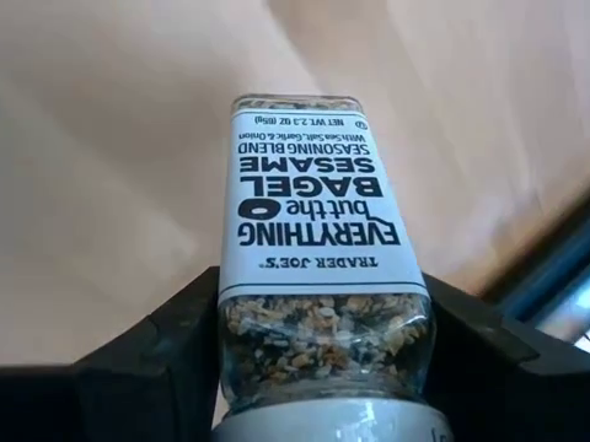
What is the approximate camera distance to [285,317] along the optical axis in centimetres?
7.1

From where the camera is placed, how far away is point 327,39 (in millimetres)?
183

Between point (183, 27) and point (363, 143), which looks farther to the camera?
point (183, 27)

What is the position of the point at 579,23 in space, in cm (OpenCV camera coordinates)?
(17.0, -11.8, 24.9)

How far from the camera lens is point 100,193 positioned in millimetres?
166

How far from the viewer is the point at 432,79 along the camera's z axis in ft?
0.718

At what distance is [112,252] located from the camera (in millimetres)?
180

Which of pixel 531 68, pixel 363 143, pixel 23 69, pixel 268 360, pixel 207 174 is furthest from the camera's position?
pixel 531 68

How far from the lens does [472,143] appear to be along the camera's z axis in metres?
0.254

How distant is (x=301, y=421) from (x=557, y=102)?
0.292 metres

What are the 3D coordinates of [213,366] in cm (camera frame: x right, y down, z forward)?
(-1.8, 3.1, 8.5)

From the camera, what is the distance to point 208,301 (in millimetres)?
82

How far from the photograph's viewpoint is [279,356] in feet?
0.225

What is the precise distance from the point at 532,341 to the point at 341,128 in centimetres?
6.8

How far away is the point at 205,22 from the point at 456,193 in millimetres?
189

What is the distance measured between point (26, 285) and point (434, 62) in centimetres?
22.7

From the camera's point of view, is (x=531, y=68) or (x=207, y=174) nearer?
(x=207, y=174)

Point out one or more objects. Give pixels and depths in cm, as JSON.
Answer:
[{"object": "white label", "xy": [309, 265], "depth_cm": 7.9}]
